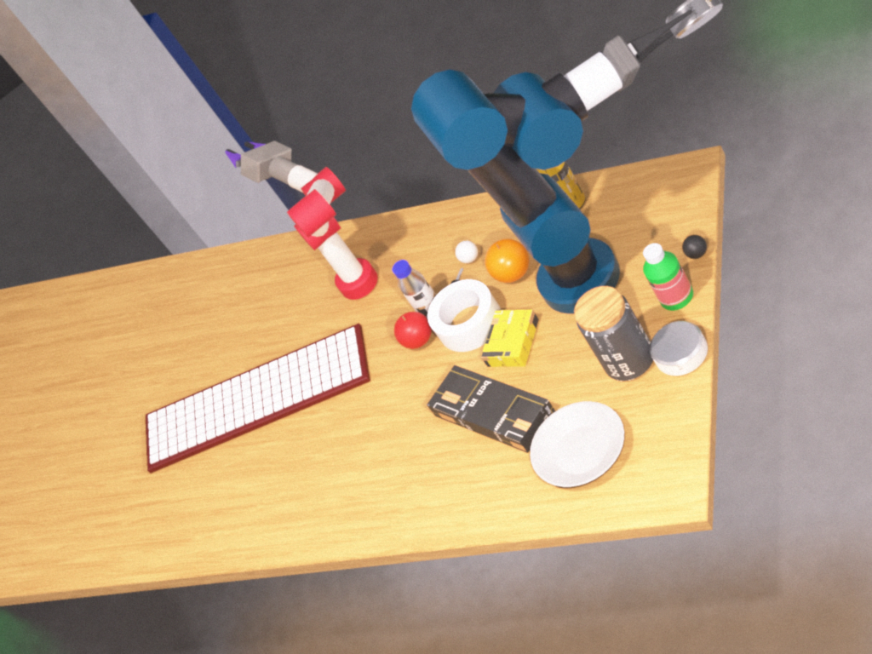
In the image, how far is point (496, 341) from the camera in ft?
9.18

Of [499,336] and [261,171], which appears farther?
[261,171]

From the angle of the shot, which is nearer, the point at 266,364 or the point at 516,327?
the point at 516,327

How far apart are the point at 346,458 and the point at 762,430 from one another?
0.99m

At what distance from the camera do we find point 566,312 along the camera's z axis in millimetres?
2799

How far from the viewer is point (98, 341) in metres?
3.27

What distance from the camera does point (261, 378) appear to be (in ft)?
9.83

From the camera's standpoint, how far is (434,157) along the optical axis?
4297 mm

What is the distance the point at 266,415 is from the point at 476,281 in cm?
43.2

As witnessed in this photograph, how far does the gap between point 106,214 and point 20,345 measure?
1419 millimetres

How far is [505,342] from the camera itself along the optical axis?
2788 mm

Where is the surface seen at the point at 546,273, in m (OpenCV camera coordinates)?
(0.183, -0.088, 2.832)

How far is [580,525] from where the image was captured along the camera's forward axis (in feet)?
8.36

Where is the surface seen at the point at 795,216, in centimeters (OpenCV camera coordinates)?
(77.9, -23.9, 369.0)

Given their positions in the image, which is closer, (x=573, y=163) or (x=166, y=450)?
(x=166, y=450)

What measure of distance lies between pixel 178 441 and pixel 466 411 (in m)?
0.57

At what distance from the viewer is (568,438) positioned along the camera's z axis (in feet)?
8.70
